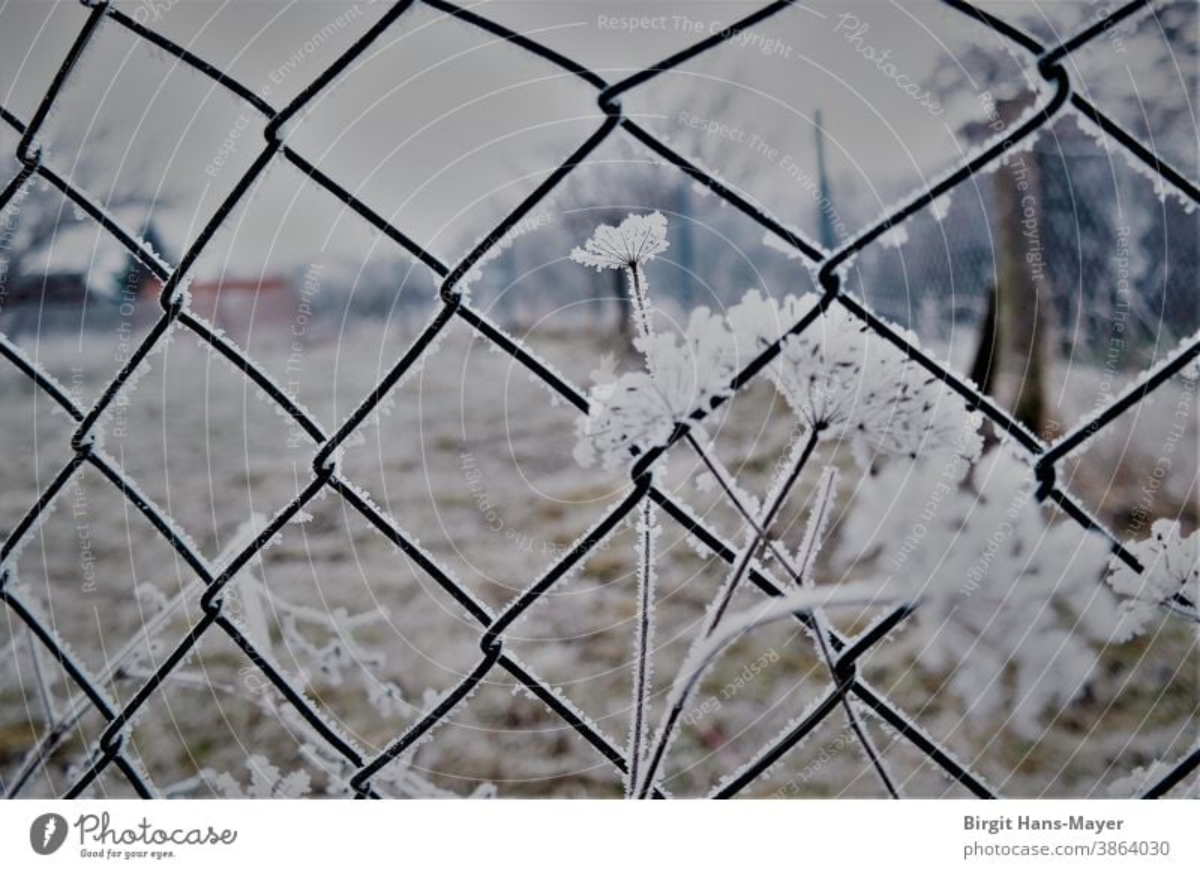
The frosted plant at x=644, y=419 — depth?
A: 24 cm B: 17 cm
A
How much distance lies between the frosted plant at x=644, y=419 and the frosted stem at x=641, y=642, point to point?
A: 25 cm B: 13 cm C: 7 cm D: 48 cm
C
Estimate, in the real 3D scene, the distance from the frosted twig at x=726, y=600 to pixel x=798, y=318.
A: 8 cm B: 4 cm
A
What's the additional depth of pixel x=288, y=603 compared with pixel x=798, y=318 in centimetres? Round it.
4 cm.
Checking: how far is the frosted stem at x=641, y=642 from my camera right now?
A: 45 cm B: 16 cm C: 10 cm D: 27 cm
D
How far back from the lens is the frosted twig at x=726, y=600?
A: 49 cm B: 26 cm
B
